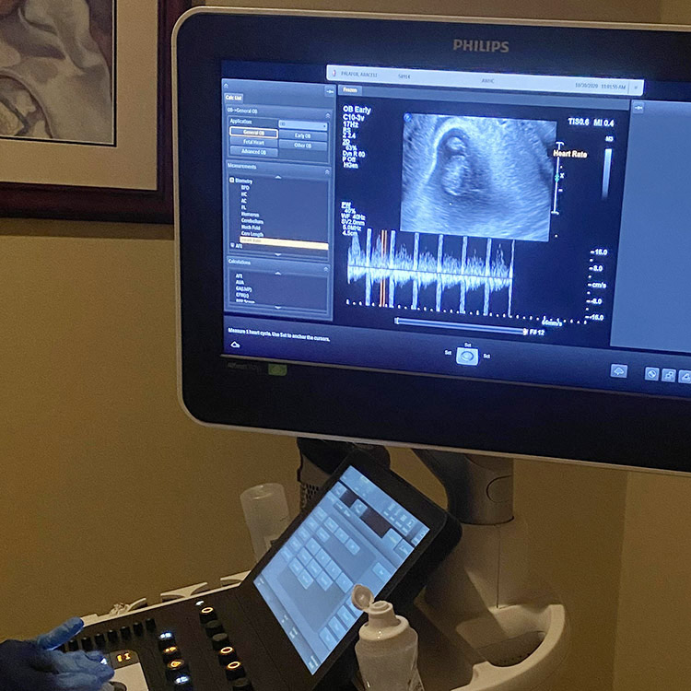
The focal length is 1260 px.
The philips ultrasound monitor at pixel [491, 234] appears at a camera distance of 42.9 inches.
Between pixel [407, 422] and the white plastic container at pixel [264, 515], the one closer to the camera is pixel [407, 422].
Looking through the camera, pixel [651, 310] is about 42.2 inches away.
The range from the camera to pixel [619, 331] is 42.6 inches.
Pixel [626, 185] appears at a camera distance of 41.5 inches.
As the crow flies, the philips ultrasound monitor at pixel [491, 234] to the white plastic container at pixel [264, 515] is 17.9 inches.
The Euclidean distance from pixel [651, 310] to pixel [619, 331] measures 1.3 inches.
